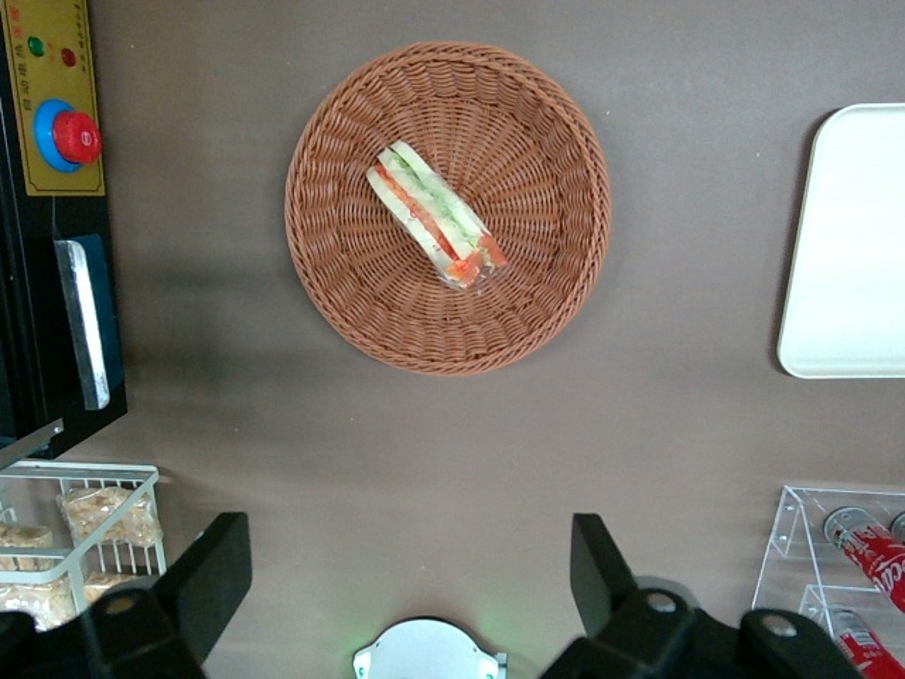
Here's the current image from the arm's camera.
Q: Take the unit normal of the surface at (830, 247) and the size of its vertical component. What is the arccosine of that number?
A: 2 degrees
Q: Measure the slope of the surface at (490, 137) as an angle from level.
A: 4 degrees
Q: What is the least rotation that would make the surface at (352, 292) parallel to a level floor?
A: 52 degrees
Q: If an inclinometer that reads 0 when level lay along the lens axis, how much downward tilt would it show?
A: 73 degrees
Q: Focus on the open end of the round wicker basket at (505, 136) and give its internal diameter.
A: 0.276 m
